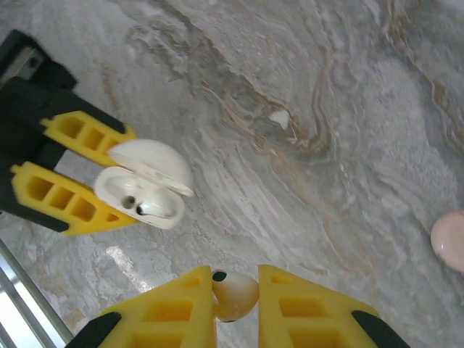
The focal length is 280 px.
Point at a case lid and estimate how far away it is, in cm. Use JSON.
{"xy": [148, 157], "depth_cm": 13.7}
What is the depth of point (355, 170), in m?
0.27
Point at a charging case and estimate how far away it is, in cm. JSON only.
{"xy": [152, 179], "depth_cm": 14.8}
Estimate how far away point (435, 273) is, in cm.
23.3
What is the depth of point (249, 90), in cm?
30.4
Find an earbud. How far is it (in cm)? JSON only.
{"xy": [235, 290], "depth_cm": 8.7}
